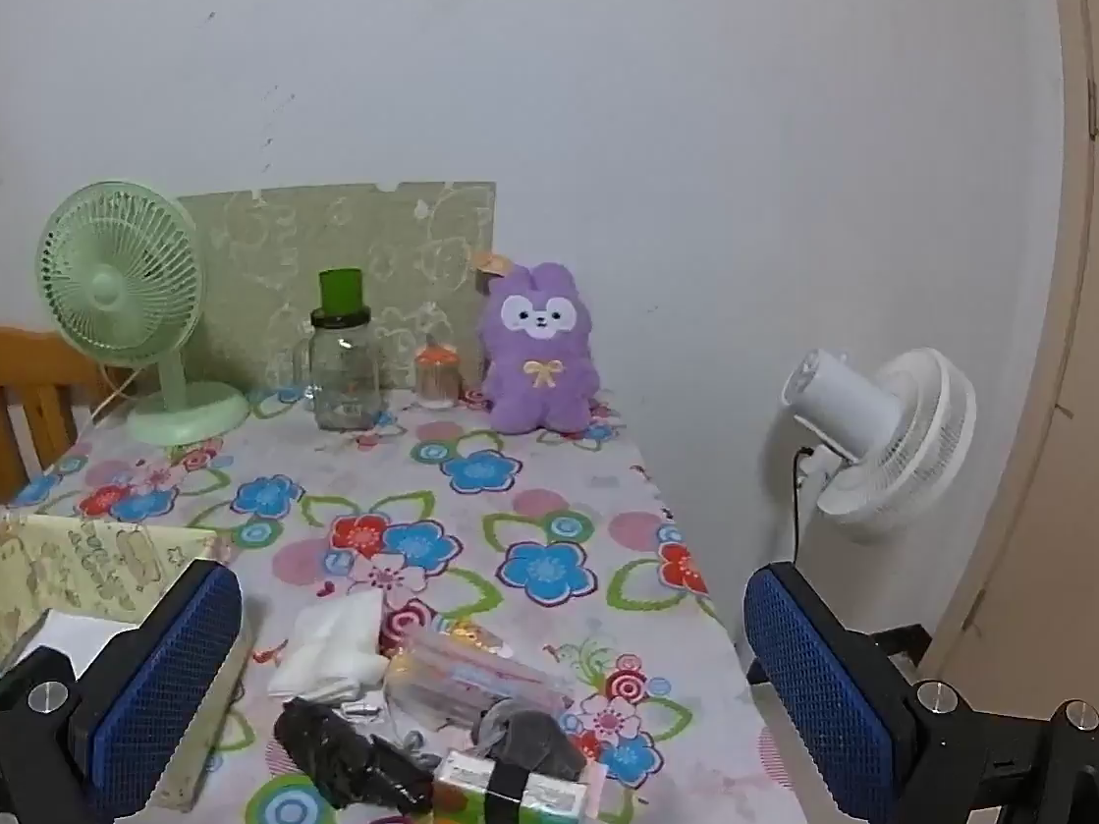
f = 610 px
### After a vertical flip of this frame, where would the green desk fan appear: left or right?
A) right
B) left
B

### Is the pixel column number of the green desk fan lower than that of the image's centre column?
A) yes
B) no
A

